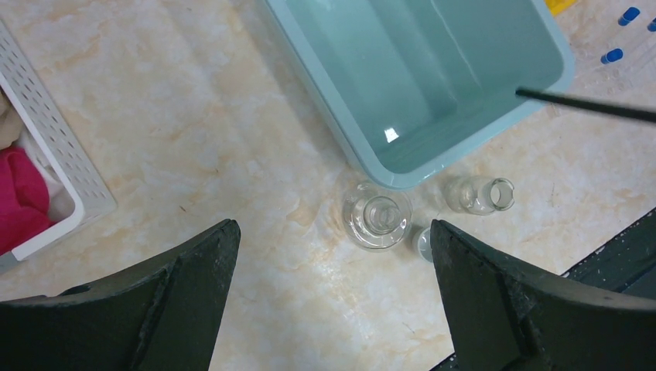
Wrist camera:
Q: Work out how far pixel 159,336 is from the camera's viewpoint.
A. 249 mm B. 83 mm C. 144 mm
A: B
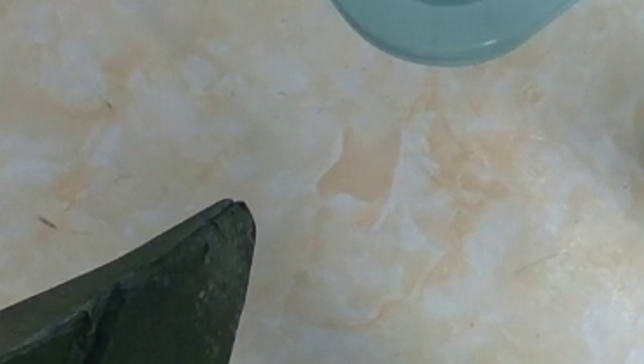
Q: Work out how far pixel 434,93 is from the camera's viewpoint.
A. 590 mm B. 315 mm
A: B
